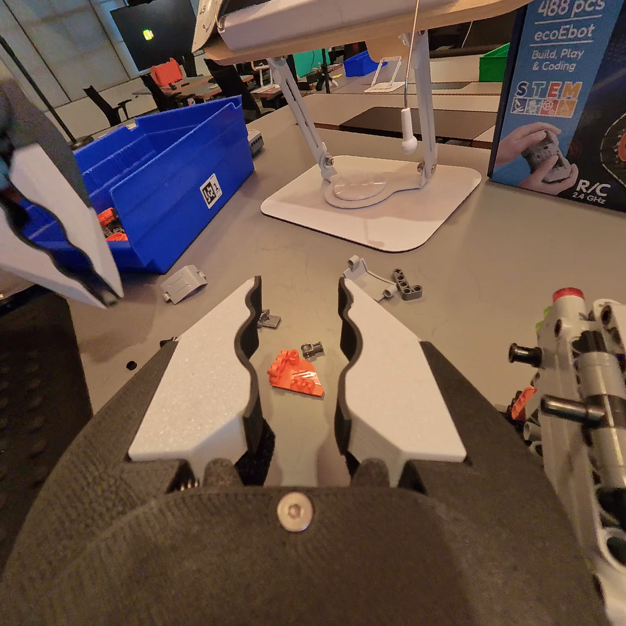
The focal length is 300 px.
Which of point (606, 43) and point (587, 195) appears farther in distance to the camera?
point (587, 195)

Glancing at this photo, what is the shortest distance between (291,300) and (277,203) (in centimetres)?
18.1

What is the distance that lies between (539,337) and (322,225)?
0.827 feet

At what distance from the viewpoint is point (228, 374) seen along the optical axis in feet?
0.261

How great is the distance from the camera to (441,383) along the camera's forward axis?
0.081 meters

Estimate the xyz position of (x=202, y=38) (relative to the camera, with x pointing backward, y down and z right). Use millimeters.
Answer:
(-294, -284, -116)

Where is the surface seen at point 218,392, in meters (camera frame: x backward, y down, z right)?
(-0.074, 0.020, -0.025)

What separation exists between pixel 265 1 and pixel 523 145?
0.845 ft

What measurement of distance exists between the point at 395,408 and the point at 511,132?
1.057 feet

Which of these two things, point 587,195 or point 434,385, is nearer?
point 434,385

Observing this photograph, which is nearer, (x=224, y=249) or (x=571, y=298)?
(x=571, y=298)

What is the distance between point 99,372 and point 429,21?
0.350m

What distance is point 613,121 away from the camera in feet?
0.733

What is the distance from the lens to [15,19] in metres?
4.204

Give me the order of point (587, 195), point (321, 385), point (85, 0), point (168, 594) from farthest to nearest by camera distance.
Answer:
point (85, 0), point (587, 195), point (321, 385), point (168, 594)

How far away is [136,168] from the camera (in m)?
0.481

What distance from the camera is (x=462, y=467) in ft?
0.205

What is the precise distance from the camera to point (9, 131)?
15.6cm

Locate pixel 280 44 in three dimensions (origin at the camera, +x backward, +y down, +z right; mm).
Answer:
(-246, -228, -30)

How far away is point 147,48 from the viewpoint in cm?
449.5

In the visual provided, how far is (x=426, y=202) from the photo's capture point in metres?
0.314

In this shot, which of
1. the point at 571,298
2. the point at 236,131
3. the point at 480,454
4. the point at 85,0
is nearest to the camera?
the point at 480,454

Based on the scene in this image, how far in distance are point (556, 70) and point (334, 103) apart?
53.1 centimetres
